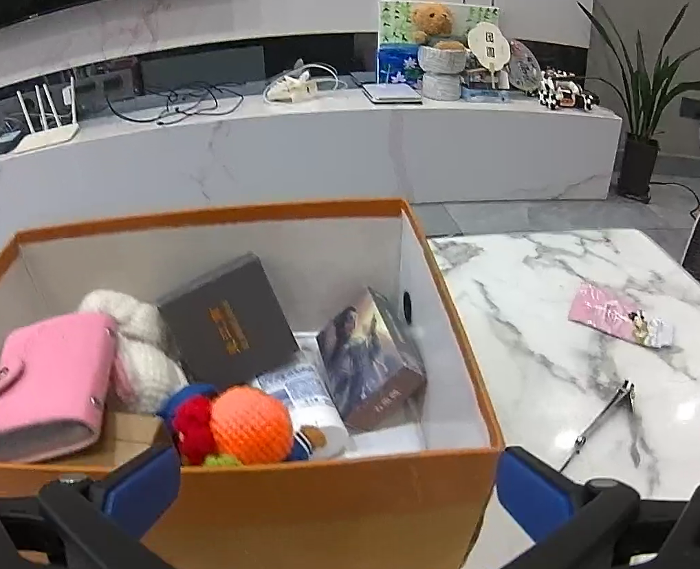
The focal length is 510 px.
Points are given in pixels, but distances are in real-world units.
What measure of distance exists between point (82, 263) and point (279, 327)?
0.523 feet

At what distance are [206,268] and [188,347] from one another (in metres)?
0.067

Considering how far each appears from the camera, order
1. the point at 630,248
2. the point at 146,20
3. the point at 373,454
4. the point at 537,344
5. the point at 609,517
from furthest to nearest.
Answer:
the point at 146,20 → the point at 630,248 → the point at 537,344 → the point at 373,454 → the point at 609,517

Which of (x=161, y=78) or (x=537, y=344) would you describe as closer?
(x=537, y=344)

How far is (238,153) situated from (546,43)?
3.595 ft

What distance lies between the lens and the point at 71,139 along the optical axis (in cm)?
127.9

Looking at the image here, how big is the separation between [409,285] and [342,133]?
1.122 m

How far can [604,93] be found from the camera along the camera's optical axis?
5.294 feet

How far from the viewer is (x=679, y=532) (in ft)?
0.213

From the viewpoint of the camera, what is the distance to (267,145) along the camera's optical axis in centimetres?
136.9

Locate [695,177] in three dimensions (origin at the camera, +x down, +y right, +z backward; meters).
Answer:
(-0.511, 1.544, -1.901)

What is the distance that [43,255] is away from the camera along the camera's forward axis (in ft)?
1.116

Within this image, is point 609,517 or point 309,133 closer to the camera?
point 609,517

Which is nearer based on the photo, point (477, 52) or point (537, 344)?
point (537, 344)

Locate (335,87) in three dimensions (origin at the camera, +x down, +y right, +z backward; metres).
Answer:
(-0.613, -0.042, -1.517)

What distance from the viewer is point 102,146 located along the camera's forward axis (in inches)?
50.28

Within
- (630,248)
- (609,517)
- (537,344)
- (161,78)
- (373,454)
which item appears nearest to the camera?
(609,517)

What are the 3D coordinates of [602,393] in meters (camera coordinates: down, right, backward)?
(0.079, 0.192, -0.350)

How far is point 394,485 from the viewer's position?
17.8 centimetres

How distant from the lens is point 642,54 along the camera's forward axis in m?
1.461

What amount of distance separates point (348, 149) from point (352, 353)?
115.7cm

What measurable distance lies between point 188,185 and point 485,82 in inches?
36.87

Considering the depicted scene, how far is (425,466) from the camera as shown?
174 mm
